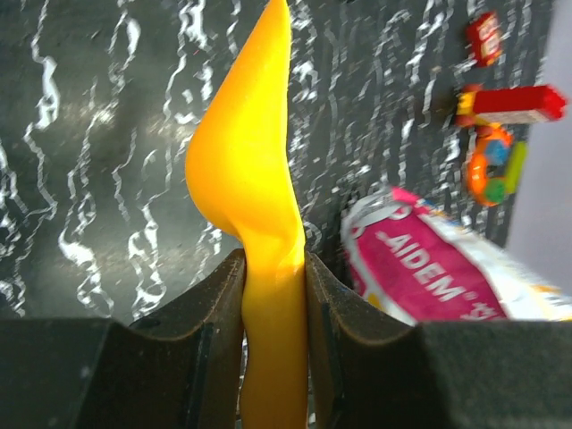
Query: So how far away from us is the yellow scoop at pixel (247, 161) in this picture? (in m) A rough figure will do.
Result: The depth is 0.12 m.
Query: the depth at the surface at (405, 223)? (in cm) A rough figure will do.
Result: That's 39 cm.
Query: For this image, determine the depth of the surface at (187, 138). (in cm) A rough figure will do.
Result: 33 cm.
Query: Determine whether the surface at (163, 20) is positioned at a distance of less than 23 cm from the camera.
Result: no
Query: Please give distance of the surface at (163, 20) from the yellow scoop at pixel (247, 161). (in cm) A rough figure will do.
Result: About 25 cm.
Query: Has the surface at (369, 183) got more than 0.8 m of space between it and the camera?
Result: no
